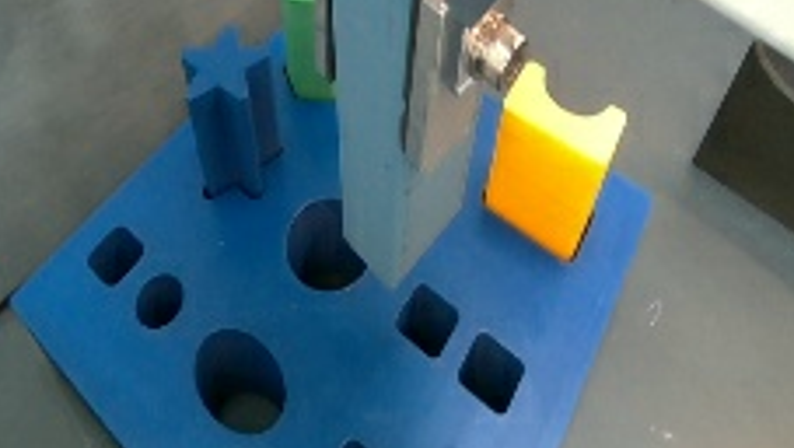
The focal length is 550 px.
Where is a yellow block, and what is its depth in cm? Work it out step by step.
Location: (550, 162)
Endpoints: (496, 142), (601, 181)
Span in the image = √((601 - 496)² + (181 - 142)²) = 112 px
True span ≈ 4.7 cm
Distance = focal length · true span / span in the image = 550 · 4.7 / 112 = 23.1 cm
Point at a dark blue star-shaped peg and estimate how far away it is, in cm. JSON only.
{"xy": [232, 103], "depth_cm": 25.4}
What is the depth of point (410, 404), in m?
0.231
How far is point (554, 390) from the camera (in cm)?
23.3
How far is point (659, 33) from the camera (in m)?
0.430
